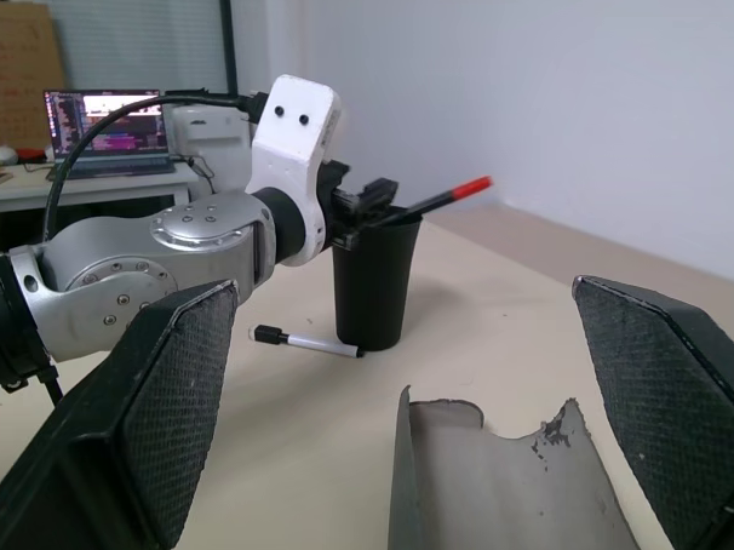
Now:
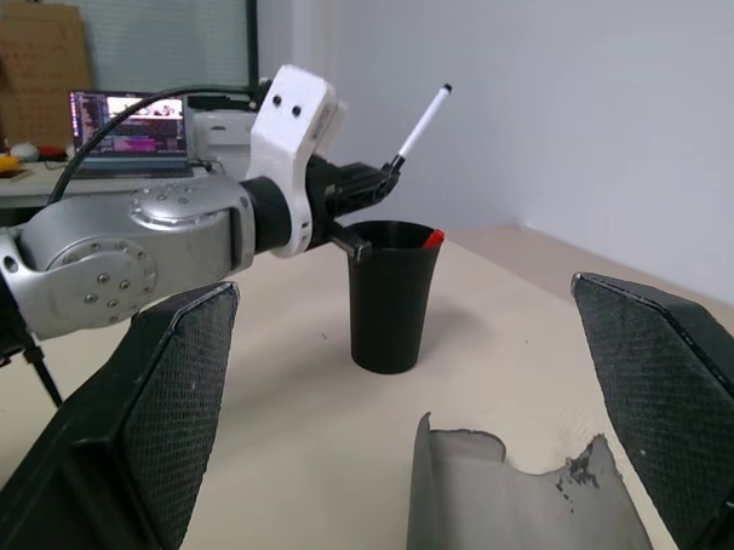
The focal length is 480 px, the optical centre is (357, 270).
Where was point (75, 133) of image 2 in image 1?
[53, 134]
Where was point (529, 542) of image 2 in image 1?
[506, 499]
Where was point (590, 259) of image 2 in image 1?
[572, 235]
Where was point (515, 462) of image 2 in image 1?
[493, 428]
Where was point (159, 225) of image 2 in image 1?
moved
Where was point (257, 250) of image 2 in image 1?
moved
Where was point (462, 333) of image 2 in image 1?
[443, 311]
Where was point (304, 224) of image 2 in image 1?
moved
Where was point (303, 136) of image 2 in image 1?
moved
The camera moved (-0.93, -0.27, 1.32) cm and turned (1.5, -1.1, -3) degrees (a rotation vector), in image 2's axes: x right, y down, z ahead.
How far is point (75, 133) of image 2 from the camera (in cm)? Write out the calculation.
Match in image 1: (53, 134)
Lens distortion: small
Without the rotation = (53, 134) rotated by (-1.5, 1.1, 3) degrees = (75, 134)
Shift in y = 134 - 133 = 1 px, too small to triangulate
Depth by eye: about 134.4 cm
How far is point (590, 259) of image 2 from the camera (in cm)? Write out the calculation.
Match in image 1: (572, 235)
Lens distortion: small
Without the rotation = (572, 235) rotated by (-1.5, 1.1, 3) degrees = (584, 259)
Shift in x = 584 - 590 = -6 px, too small to triangulate
Depth by eye: about 70.3 cm
